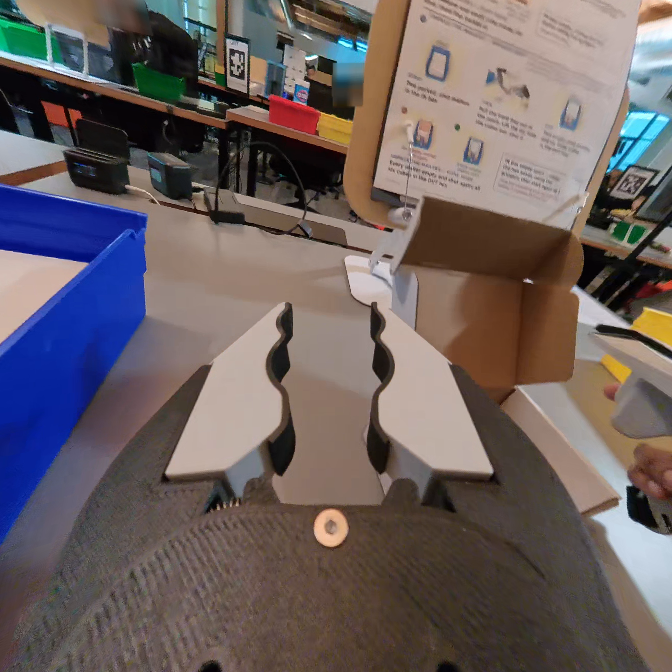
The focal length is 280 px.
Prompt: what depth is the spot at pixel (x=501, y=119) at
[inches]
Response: 12.7

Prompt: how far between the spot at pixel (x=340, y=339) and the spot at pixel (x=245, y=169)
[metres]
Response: 3.662

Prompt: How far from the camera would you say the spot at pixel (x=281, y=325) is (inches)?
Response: 4.6

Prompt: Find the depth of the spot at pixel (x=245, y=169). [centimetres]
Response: 327.2

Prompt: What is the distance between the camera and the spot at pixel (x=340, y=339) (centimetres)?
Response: 34.9

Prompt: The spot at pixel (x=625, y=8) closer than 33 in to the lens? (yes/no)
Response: yes

